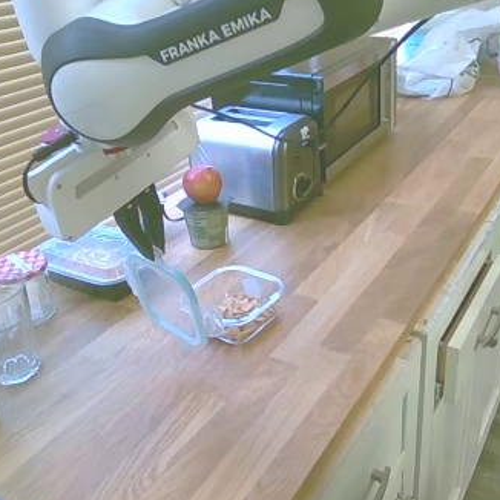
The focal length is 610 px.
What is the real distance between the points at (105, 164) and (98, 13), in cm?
19.3
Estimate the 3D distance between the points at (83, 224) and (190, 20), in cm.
28.6
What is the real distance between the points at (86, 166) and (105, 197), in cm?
4.2
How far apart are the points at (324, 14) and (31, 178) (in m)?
0.326
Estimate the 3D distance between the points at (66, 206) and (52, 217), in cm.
1.6
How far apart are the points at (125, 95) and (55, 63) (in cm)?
5.3
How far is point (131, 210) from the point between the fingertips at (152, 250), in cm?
8.0
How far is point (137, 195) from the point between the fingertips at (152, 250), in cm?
9.0
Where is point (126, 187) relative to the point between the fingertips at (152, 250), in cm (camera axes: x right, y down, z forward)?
-0.7, -7.0, -8.9
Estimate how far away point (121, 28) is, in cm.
41.6
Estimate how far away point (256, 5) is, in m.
0.376
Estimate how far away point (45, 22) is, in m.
0.499
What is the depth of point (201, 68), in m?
0.407
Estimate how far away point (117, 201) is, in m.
0.627
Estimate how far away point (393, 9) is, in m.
0.390
